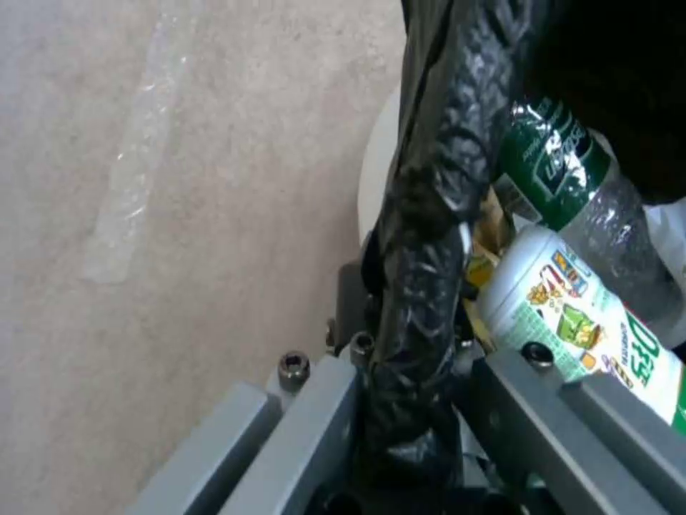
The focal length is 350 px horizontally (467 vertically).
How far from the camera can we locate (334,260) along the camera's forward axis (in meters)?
0.371

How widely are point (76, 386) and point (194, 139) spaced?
0.223 metres

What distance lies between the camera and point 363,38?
42.7 centimetres

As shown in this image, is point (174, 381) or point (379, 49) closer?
point (174, 381)

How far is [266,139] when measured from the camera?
394 mm

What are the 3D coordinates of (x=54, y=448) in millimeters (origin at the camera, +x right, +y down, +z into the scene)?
(-271, 134, 325)

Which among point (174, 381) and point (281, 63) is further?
point (281, 63)

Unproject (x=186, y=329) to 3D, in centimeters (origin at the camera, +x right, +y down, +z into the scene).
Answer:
(-15.8, 5.3, 35.1)

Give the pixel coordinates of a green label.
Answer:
[571, 178]

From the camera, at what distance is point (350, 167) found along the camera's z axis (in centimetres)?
39.1

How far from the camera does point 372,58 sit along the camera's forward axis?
42.1cm

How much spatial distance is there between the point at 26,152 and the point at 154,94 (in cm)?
14.5

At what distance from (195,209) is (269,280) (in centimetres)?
10.1

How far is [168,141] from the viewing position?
1.281 feet

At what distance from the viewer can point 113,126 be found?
39.3 centimetres

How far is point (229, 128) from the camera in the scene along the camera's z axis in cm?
39.6

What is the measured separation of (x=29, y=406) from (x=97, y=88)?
26.6 cm
